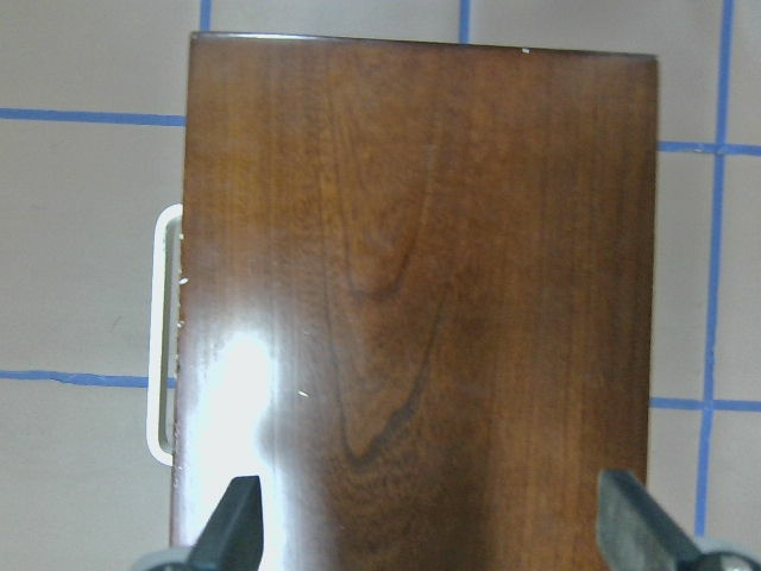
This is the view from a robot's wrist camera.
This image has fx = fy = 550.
How far is the white handle laterally from where the fingertips are? Say it as you would aloud. -> left by sixteen centimetres
Forward gap along the gripper's pointing direction between gripper tips and the white handle? Say it as you would aloud. -> twenty-three centimetres
